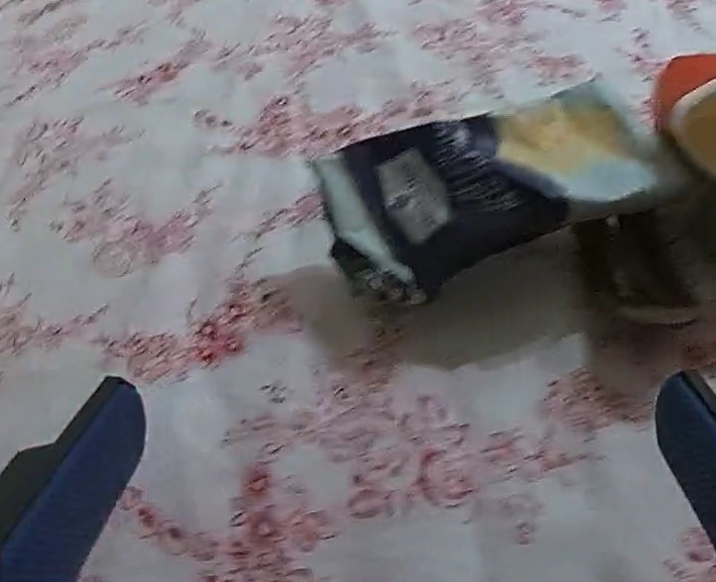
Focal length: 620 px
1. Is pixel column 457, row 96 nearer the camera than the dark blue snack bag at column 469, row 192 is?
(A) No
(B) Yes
A
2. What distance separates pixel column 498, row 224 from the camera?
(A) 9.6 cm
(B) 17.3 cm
B
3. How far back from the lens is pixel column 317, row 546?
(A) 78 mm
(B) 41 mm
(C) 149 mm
C
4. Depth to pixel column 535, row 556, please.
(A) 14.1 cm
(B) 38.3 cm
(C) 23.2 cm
A
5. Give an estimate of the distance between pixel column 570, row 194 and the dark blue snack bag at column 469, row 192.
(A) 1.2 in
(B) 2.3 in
A
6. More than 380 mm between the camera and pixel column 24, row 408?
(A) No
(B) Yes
A
